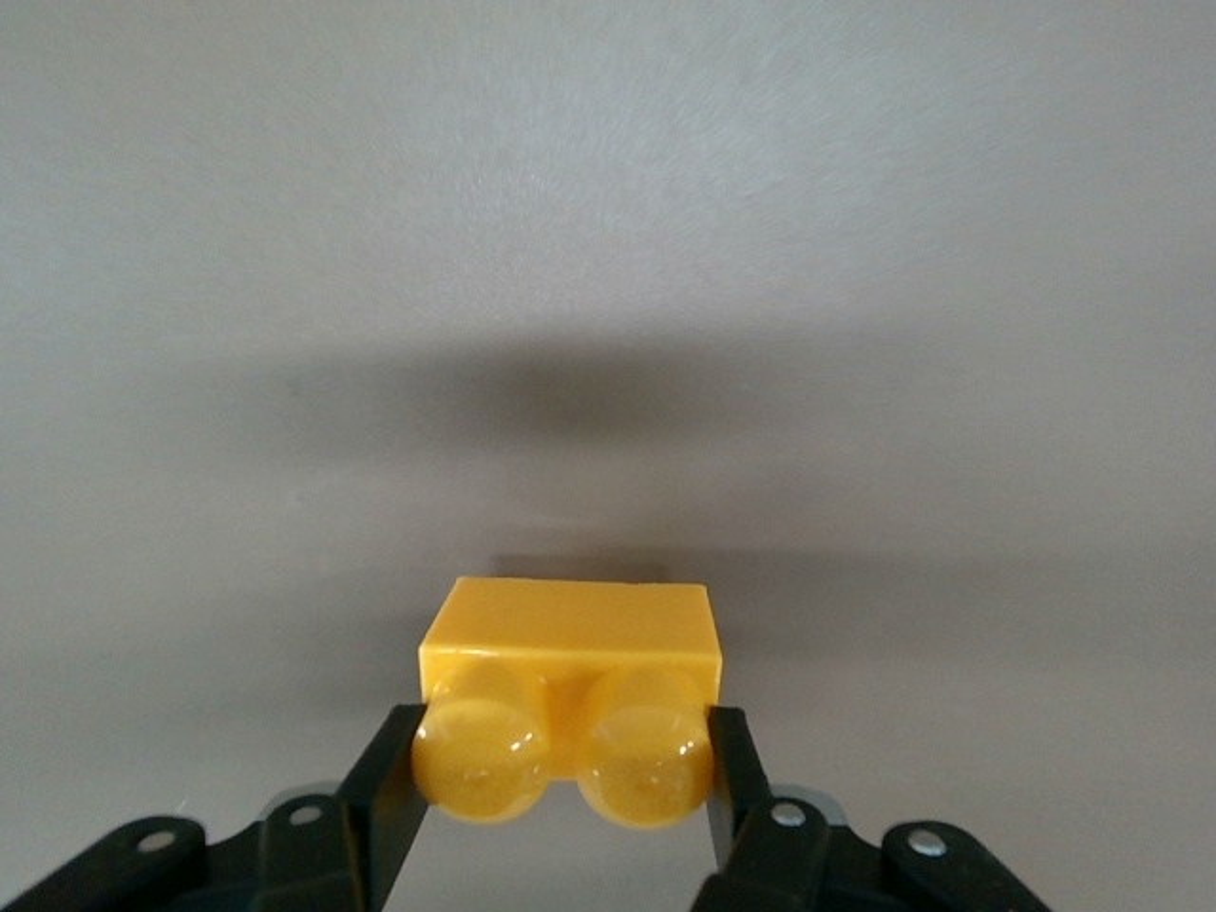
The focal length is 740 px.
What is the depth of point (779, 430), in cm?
19.9
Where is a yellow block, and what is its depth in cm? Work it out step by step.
Location: (555, 679)
Opposite edges: (424, 697), (707, 706)
Size in the image = √((707 - 424)² + (706 - 697)²) = 283 px
Actual size ≈ 5.7 cm
Depth = focal length · actual size / size in the image = 740 · 5.7 / 283 = 14.9 cm
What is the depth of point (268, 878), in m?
0.093
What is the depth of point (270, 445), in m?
0.200
